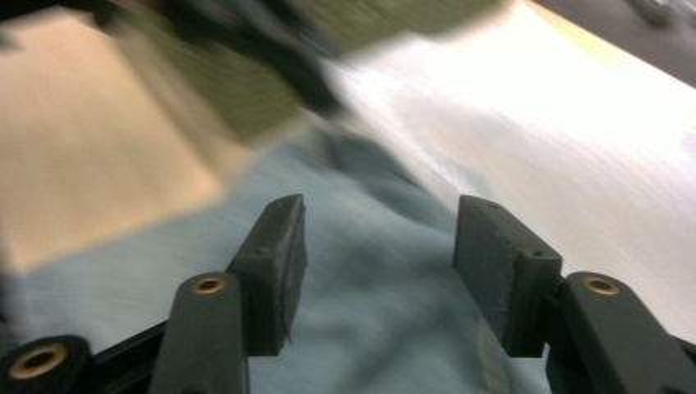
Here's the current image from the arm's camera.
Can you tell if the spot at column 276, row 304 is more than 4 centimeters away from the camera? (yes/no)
Yes
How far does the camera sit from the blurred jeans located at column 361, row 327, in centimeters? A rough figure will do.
23 centimeters
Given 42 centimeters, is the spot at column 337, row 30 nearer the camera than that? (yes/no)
Yes
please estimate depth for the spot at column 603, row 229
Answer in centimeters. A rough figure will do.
26 centimeters
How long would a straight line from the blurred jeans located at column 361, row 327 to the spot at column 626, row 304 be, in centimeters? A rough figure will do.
18 centimeters
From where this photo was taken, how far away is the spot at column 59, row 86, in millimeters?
328 millimeters
